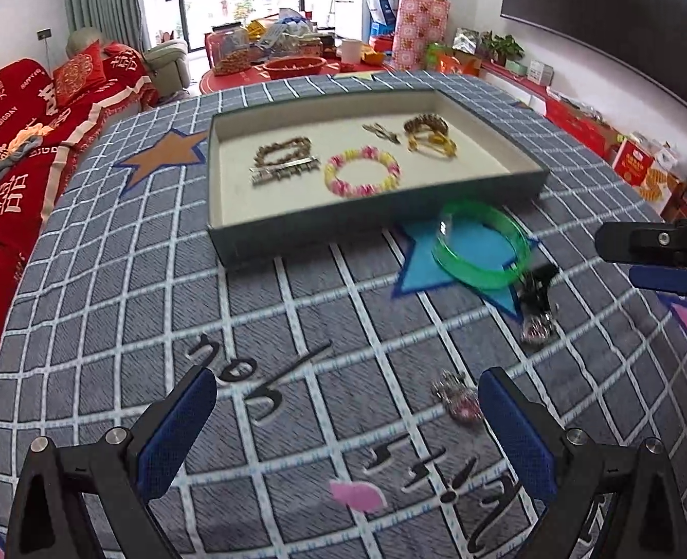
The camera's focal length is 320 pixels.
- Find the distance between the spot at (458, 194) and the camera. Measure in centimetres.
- 21.9 cm
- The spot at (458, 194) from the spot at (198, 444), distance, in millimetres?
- 232 mm
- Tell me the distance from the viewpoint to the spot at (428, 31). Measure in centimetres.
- 195.5 cm
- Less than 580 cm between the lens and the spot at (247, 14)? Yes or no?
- yes
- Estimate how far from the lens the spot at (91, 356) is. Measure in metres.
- 0.158 m
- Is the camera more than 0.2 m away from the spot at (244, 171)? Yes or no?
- yes
